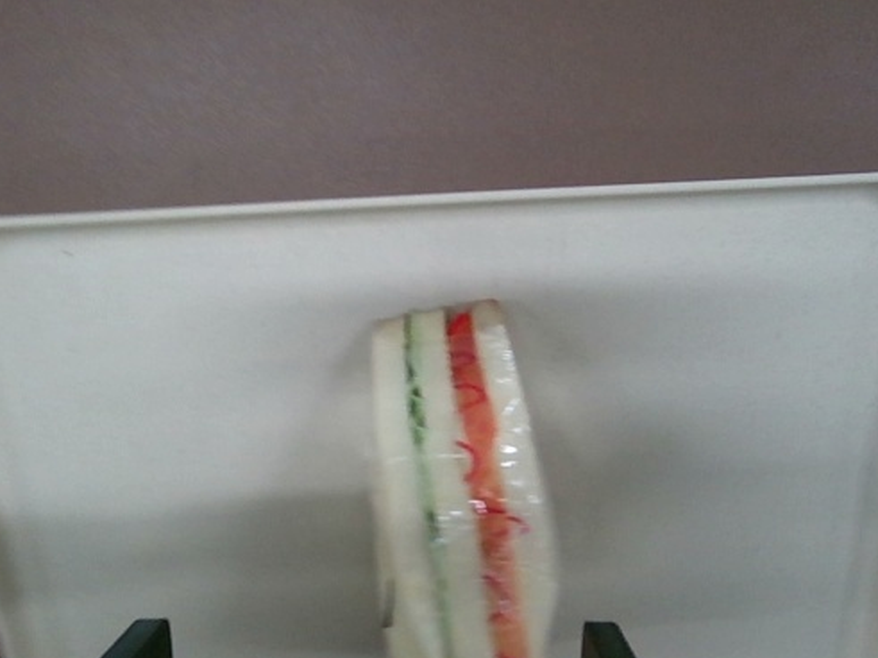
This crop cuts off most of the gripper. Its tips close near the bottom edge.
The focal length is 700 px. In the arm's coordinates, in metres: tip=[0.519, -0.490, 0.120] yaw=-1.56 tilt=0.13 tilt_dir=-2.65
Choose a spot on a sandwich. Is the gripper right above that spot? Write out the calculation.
Sandwich: at (460, 539)
Where the gripper would land: (383, 544)
Offset right in the picture: about 0.023 m
Offset up in the picture: about 0.003 m
Picture right, in the arm's axes = (cos(yaw), sin(yaw)) = (cos(-1.56), sin(-1.56)) = (0.011, -1.000)
Picture up, in the arm's axes = (-sin(yaw), cos(yaw)) = (1.000, 0.011)
Move = offset right * picture right + offset up * picture up = 0.023 * (0.011, -1.000) + 0.003 * (1.000, 0.011) = (0.003, -0.023) m
Target = tip + move = (0.519, -0.490) + (0.003, -0.023) = (0.522, -0.513) m
Distance to move = sqrt(0.003^2 + (-0.023)^2) = 0.023 m
Lined up (within 0.02 m)? 0.023 >= 0.02, so no
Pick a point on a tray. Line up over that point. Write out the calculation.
Tray: at (126, 435)
Where the gripper would land: (383, 544)
Offset right in the picture: about -0.098 m
Offset up in the picture: about 0.014 m
Picture right, in the arm's axes = (cos(yaw), sin(yaw)) = (cos(-1.56), sin(-1.56)) = (0.011, -1.000)
Picture up, in the arm's axes = (-sin(yaw), cos(yaw)) = (1.000, 0.011)
Move = offset right * picture right + offset up * picture up = -0.098 * (0.011, -1.000) + 0.014 * (1.000, 0.011) = (0.013, 0.098) m
Target = tip + move = (0.519, -0.490) + (0.013, 0.098) = (0.532, -0.392) m
Distance to move = sqrt(0.013^2 + 0.098^2) = 0.099 m
Lined up before moving (within 0.02 m)? 0.099 >= 0.02, so no
